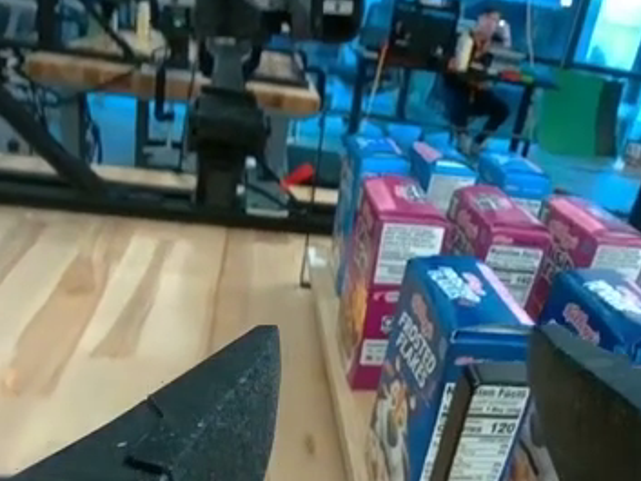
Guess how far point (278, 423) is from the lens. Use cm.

About 40.8 cm.

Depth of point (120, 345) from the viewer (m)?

Somewhere near 0.470 m.

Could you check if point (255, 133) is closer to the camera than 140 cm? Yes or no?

yes

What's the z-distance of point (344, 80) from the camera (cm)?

Close to 409.1 cm.

